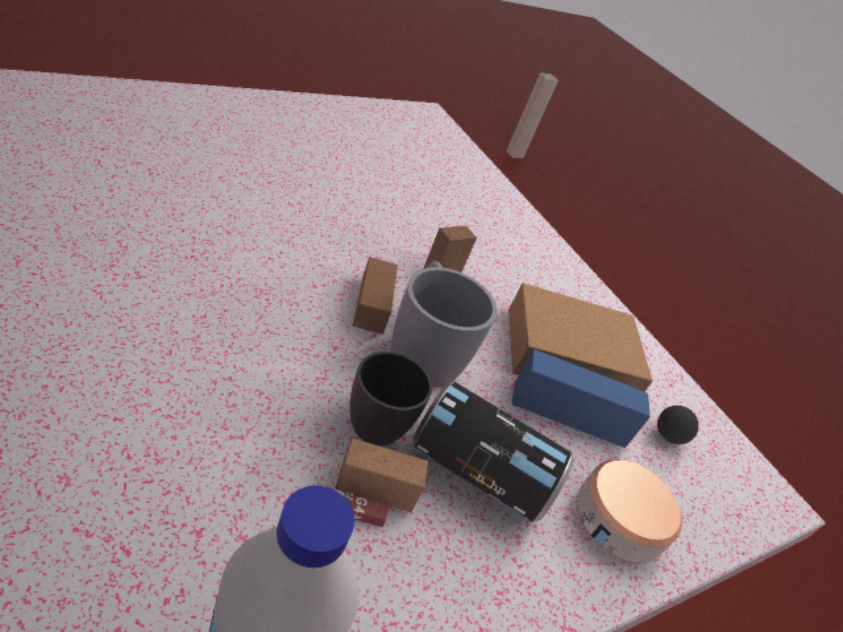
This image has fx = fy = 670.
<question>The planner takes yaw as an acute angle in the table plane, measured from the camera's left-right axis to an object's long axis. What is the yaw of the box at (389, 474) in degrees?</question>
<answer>7°</answer>
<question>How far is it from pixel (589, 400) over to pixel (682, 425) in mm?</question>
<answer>107mm</answer>
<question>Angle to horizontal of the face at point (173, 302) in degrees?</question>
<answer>0°</answer>
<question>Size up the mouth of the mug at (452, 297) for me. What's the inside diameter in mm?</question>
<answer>78mm</answer>
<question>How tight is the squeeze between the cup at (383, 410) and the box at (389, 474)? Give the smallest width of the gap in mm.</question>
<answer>20mm</answer>
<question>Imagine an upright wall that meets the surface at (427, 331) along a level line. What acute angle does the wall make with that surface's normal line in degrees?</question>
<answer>89°</answer>
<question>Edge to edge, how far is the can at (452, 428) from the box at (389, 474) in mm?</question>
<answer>16mm</answer>
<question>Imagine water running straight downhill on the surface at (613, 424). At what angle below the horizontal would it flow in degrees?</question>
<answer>90°</answer>
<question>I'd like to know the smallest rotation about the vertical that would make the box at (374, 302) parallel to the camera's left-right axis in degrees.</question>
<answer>87°</answer>
